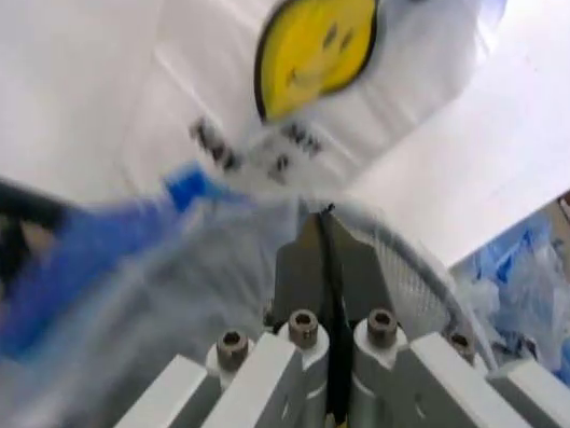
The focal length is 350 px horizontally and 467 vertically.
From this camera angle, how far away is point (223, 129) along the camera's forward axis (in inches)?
11.02

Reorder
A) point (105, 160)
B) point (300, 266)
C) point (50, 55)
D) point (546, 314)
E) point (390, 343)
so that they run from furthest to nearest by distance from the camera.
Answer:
point (546, 314)
point (105, 160)
point (50, 55)
point (300, 266)
point (390, 343)

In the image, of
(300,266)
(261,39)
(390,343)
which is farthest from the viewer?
(261,39)

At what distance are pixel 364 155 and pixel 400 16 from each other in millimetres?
129

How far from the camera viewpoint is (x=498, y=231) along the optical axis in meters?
0.634

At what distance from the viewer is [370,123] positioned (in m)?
0.389

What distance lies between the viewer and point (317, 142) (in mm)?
403

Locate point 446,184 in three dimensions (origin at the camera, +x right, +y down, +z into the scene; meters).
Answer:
(0.243, -0.032, 0.517)

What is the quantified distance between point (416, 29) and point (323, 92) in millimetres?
96

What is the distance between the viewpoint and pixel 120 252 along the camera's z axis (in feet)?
0.544

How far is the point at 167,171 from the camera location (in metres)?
0.306

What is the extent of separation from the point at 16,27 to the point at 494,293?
92.2 cm

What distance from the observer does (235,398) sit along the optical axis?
0.215ft

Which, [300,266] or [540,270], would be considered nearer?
[300,266]

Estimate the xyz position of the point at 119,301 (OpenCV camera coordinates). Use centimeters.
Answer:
(-6.8, 2.7, 14.3)

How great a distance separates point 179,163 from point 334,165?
198mm

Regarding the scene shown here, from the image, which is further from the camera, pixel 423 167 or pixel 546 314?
pixel 546 314

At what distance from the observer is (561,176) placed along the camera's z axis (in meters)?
0.542

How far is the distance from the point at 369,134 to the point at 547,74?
216mm

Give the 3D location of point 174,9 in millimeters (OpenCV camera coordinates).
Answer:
(-86, -120, 279)

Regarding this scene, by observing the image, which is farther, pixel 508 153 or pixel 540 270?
pixel 540 270

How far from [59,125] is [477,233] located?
65.0cm

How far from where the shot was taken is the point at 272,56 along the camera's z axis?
256 millimetres
